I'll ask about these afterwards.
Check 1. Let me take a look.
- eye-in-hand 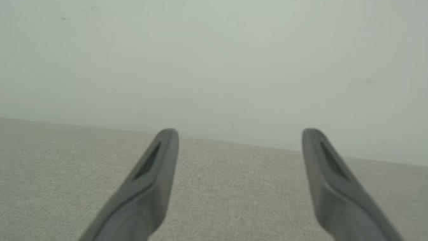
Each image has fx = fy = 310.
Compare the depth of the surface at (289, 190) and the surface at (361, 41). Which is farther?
The surface at (361, 41), it's more distant.
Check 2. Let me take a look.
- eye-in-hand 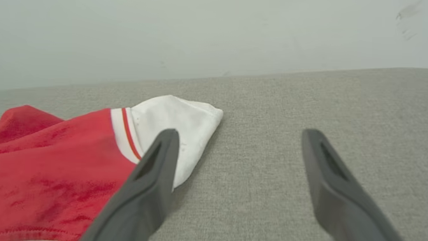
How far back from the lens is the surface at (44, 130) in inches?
10.1 inches, roughly.
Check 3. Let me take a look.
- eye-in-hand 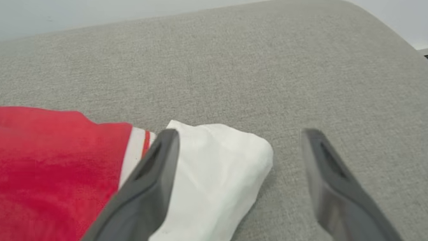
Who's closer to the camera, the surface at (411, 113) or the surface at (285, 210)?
I'd say the surface at (285, 210).
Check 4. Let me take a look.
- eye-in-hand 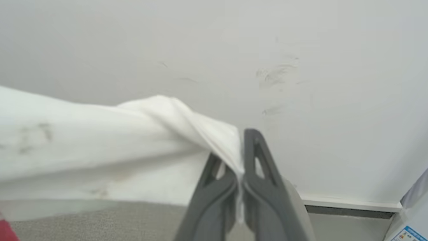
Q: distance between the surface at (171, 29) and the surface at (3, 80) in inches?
roughly 13.9 inches
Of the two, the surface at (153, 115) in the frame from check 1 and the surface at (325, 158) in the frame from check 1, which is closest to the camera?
The surface at (325, 158) in the frame from check 1 sits closer.
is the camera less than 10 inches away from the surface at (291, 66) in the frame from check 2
no
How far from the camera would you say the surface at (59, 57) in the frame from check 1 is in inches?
Close to 29.2 inches.
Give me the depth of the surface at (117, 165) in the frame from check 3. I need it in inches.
Around 7.8 inches.
